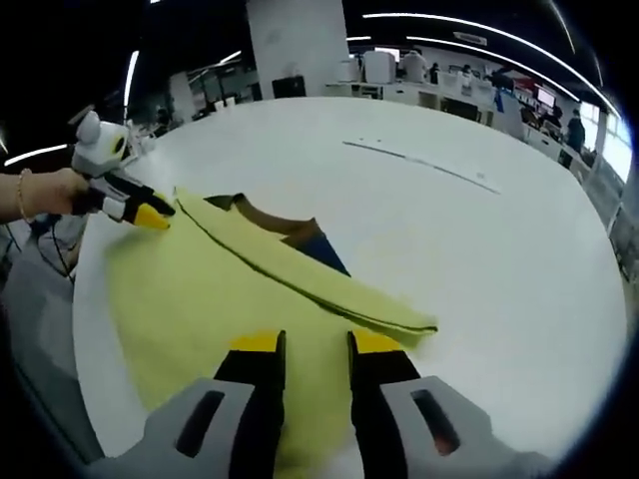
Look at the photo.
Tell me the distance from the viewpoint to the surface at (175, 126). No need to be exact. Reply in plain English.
Looking through the camera, the surface at (175, 126) is about 391 cm away.
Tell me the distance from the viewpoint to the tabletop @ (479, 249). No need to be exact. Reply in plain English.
Looking through the camera, the tabletop @ (479, 249) is about 16 cm away.
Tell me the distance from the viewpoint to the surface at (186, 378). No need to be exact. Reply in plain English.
Looking through the camera, the surface at (186, 378) is about 11 cm away.
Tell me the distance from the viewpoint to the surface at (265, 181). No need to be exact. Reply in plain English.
Looking through the camera, the surface at (265, 181) is about 29 cm away.
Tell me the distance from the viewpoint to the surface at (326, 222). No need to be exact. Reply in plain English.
Looking through the camera, the surface at (326, 222) is about 21 cm away.
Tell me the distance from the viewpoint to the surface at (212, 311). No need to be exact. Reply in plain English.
Looking through the camera, the surface at (212, 311) is about 15 cm away.
